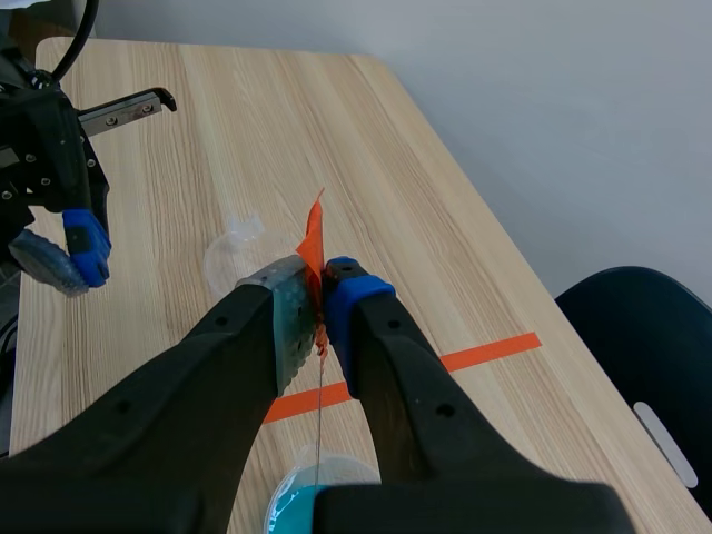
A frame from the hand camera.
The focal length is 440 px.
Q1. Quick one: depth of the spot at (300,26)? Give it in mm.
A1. 884mm

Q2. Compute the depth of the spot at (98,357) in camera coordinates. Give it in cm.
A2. 39.9cm

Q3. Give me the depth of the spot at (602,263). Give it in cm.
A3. 109.7cm

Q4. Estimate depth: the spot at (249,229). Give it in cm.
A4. 52.7cm

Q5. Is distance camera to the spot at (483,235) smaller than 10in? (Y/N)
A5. N

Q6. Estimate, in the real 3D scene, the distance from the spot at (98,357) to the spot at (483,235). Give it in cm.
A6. 49.7cm

